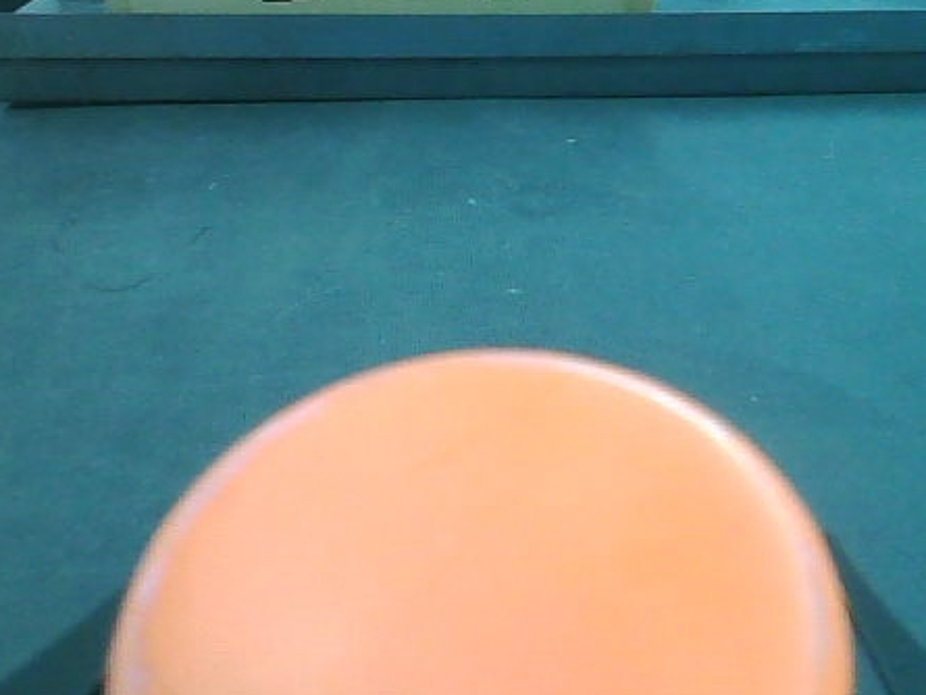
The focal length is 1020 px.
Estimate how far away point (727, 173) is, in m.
0.803
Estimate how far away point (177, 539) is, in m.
0.095
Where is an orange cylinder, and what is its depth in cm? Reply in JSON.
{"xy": [496, 604], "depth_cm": 8.6}
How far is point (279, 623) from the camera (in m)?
0.086
